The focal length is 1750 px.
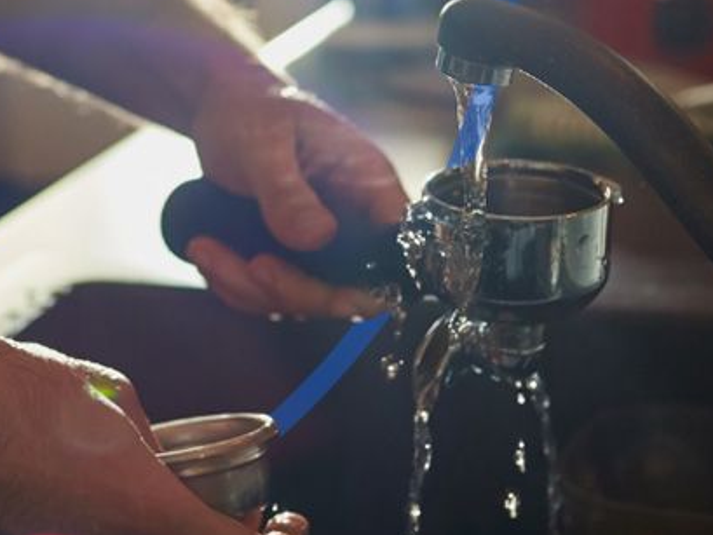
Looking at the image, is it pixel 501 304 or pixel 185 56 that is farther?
pixel 185 56

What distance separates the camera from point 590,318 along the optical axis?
1157 mm

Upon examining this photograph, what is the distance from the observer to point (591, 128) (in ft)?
4.87

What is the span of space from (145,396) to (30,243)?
152mm

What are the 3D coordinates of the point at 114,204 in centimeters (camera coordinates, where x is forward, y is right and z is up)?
(142, -20, 5)

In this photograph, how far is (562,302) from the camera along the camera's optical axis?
0.75 metres

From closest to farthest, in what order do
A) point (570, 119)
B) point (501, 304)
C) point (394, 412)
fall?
1. point (501, 304)
2. point (394, 412)
3. point (570, 119)

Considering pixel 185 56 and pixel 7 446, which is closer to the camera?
pixel 7 446

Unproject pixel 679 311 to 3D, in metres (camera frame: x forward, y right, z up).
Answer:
(1.15, 0.20, -0.03)

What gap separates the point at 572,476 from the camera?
3.39ft

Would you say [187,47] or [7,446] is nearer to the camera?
[7,446]

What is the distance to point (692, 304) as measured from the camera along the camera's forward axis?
1.16m

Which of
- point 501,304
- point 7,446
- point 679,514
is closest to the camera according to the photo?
point 7,446

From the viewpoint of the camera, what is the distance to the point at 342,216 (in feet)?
3.26

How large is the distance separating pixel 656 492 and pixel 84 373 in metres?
0.51

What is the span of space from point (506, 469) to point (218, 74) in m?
0.40

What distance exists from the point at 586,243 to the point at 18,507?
10.2 inches

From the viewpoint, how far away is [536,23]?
61 cm

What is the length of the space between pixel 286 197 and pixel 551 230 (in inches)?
12.0

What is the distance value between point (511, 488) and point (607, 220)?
17 centimetres

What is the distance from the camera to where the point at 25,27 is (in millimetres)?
1331

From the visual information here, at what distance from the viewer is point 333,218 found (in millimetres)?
982

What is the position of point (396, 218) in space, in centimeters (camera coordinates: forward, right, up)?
(98, 2, 3)
